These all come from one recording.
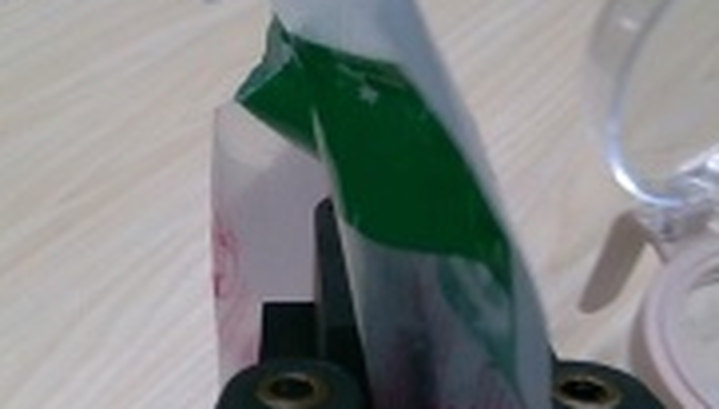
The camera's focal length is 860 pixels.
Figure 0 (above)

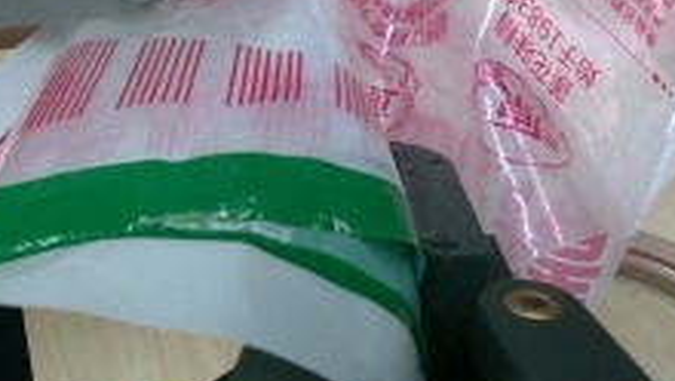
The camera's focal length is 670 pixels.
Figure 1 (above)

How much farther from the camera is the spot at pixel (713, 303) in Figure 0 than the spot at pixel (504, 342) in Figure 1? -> 8.1 inches
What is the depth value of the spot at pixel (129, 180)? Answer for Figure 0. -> Around 15.8 inches
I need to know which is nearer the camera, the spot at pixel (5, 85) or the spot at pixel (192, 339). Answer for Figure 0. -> The spot at pixel (192, 339)
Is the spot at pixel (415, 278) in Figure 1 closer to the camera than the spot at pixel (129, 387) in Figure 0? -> Yes
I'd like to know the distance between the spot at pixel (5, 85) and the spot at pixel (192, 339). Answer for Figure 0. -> Around 7.8 inches
